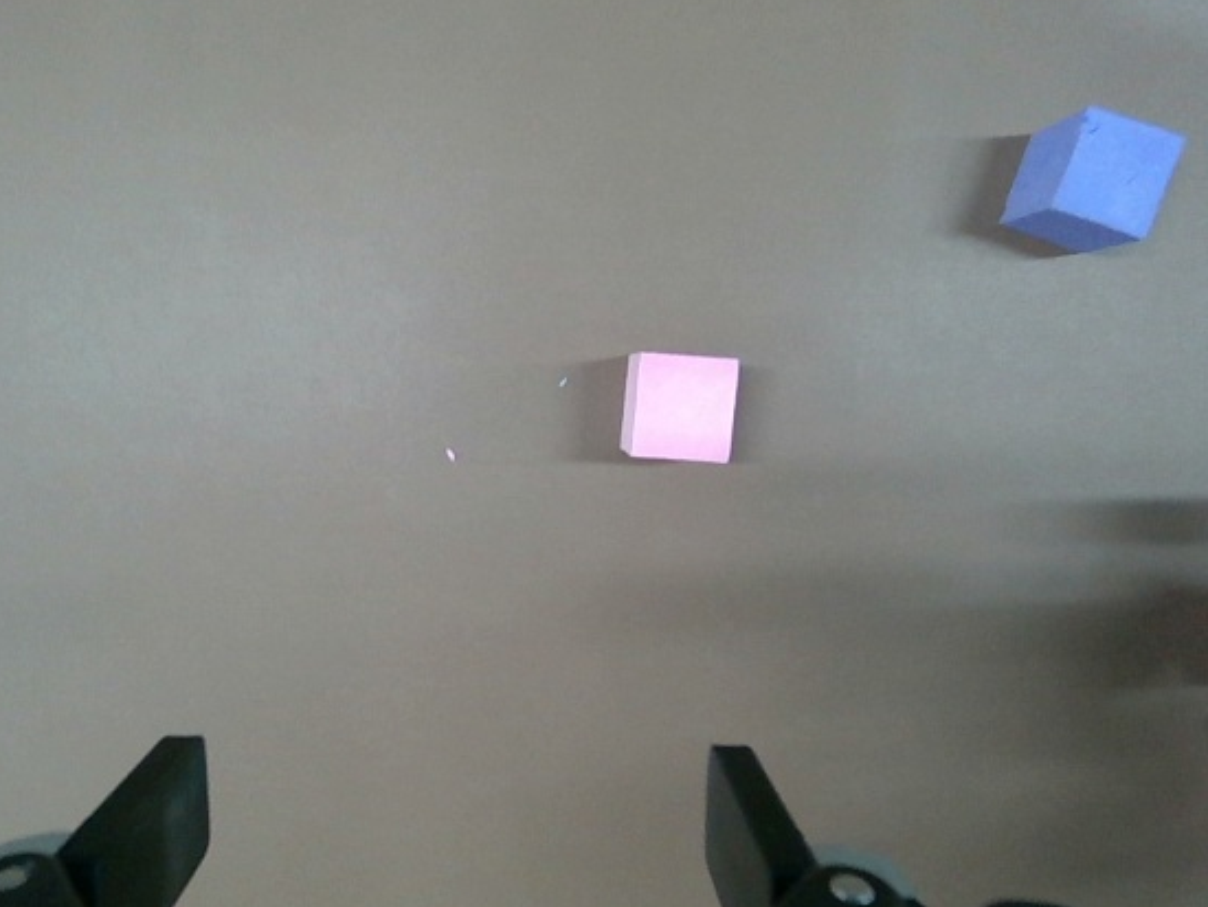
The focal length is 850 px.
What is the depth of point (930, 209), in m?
0.556
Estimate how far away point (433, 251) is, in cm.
56.3
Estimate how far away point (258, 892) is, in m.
0.609
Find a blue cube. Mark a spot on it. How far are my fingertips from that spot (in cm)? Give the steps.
Where the fingertips would meet: at (458, 788), depth ≈ 16.4 cm
Blue cube: at (1092, 172), depth ≈ 49.4 cm
Ahead = object depth − fingertip depth = 49.4 − 16.4 = 33.0 cm
Right of the fingertips ≈ 35.0 cm
Down from the fingertips ≈ -23.4 cm
Straight-line distance = √(ahead² + right² + down²) = √(33.0² + 35.0² + (-23.4)²) = 53.5 cm
